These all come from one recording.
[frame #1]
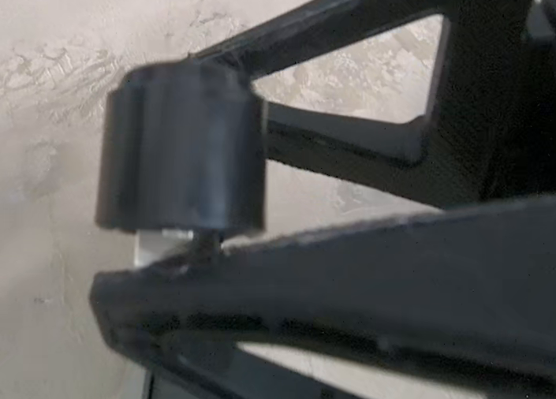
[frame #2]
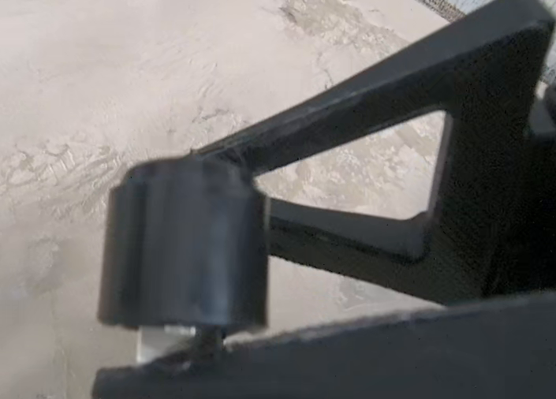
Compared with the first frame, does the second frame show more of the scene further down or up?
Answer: Up
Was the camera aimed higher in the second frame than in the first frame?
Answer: Yes
